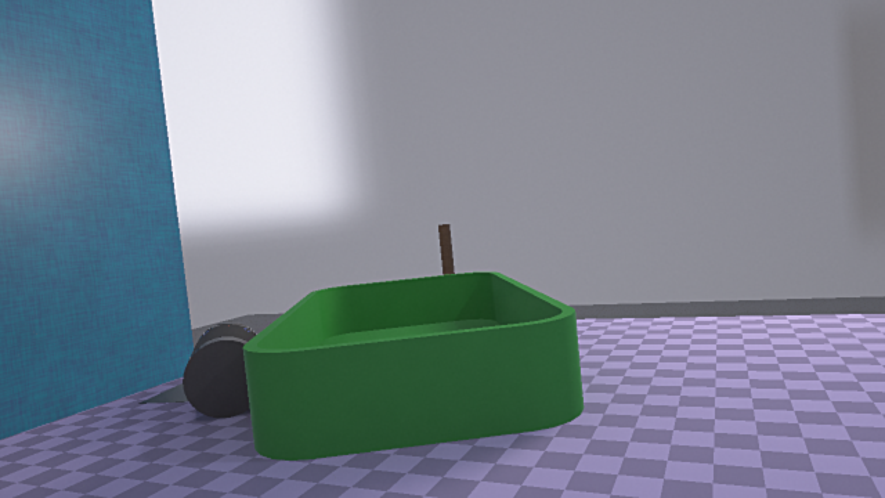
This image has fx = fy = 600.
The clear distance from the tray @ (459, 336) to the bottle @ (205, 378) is 0.5 centimetres.
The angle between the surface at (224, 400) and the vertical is 0 degrees.
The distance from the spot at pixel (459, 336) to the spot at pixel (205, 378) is 19.7 centimetres.
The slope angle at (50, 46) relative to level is 90 degrees.
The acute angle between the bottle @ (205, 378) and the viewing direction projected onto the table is 18 degrees.
